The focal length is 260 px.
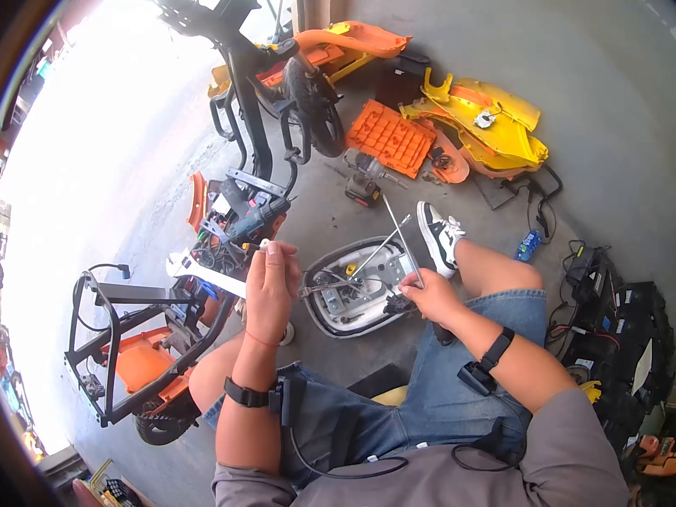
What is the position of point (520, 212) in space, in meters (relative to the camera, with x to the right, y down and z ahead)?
(0.843, -0.194, 0.984)

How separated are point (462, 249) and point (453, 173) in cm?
37.5

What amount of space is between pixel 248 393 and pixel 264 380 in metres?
0.03

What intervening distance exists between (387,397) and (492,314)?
0.31m

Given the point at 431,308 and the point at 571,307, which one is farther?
the point at 571,307

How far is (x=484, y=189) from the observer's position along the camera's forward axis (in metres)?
0.94

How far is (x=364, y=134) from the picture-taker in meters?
0.97

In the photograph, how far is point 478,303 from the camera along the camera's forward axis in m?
0.44

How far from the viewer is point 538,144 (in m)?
0.72

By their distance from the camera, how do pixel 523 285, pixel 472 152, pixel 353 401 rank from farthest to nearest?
pixel 472 152 → pixel 353 401 → pixel 523 285

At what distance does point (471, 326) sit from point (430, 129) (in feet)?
3.02

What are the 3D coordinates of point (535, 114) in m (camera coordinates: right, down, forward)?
(0.698, -0.518, 0.642)

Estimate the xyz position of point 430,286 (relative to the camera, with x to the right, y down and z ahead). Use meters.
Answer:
(0.157, 0.057, 0.426)

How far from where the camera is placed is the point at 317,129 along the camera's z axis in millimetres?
715

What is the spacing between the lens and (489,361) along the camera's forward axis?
32.7 centimetres

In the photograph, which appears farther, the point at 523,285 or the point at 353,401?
the point at 353,401

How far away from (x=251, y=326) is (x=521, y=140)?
99.0cm

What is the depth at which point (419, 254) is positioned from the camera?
2.967 feet

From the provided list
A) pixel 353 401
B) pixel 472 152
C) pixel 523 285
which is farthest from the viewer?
pixel 472 152

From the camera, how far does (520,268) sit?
41.5cm

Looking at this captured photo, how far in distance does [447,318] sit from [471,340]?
56 millimetres

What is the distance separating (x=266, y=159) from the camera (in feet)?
2.23
